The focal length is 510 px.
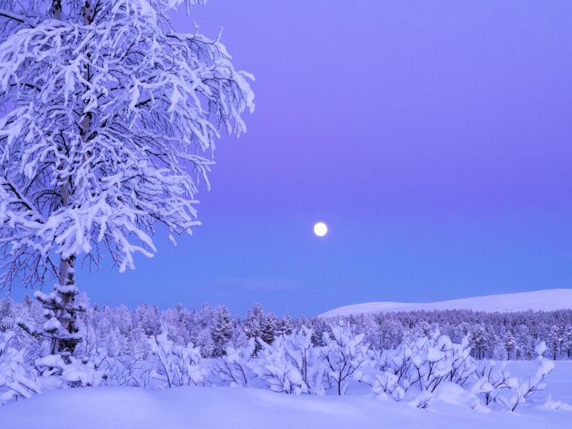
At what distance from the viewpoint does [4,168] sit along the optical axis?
6.94 m

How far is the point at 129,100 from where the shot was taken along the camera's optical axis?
642 cm

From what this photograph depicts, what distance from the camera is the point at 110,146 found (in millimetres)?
6154

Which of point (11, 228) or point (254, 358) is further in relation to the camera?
point (11, 228)

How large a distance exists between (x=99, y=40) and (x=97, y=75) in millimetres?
644

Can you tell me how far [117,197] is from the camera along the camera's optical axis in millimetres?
6353

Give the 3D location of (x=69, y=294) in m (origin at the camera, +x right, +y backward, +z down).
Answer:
(-2.57, -6.13, 0.95)

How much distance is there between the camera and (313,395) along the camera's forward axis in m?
4.29

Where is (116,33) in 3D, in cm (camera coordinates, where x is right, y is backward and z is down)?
(-216, -655, -230)

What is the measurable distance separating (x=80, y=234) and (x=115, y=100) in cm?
182

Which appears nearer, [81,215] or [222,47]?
[81,215]

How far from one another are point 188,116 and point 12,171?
2.41m

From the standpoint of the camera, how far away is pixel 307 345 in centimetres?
486

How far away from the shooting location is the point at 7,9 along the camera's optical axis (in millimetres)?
7294

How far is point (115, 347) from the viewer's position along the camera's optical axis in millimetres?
54236

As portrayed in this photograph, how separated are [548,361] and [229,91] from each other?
5137mm

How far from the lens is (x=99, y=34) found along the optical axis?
6.50 m

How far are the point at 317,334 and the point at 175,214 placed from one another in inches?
2548

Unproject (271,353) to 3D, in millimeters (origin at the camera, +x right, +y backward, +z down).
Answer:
(-135, -4779, 1305)

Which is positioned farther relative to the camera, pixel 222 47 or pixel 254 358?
pixel 222 47

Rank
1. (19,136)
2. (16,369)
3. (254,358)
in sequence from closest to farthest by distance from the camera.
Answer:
(16,369) < (254,358) < (19,136)

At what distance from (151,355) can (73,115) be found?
3.15 meters

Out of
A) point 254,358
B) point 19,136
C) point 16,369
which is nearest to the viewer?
point 16,369
